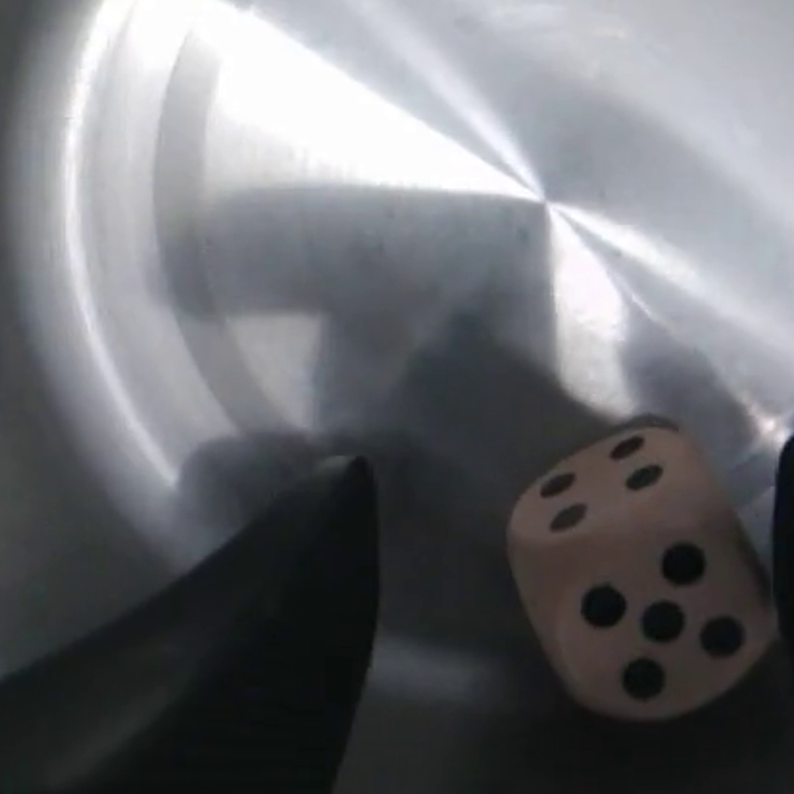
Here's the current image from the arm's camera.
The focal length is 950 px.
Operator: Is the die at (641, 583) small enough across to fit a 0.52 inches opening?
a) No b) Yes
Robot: a) No
